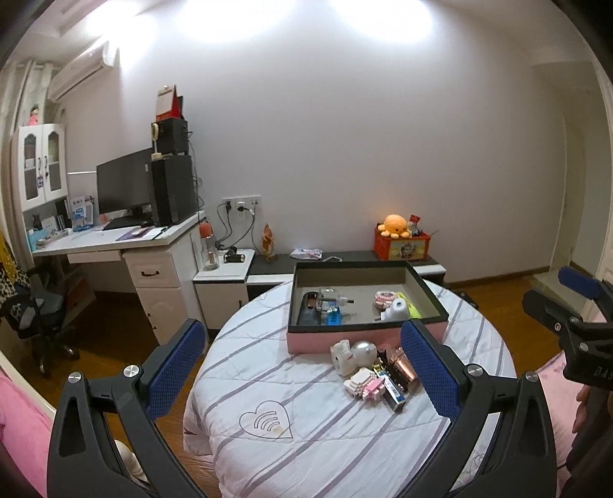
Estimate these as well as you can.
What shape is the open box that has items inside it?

It is a shallow rectangular box.

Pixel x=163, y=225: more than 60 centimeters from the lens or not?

Yes

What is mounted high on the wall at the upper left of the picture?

A white air conditioner

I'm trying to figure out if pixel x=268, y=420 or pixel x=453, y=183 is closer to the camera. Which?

Pixel x=268, y=420

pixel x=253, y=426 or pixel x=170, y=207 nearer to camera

Pixel x=253, y=426

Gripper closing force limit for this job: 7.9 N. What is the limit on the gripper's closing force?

7.9 N

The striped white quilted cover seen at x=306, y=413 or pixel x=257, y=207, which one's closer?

The striped white quilted cover seen at x=306, y=413

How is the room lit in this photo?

It is brightly lit, with strong glare from lights near the top of the picture.

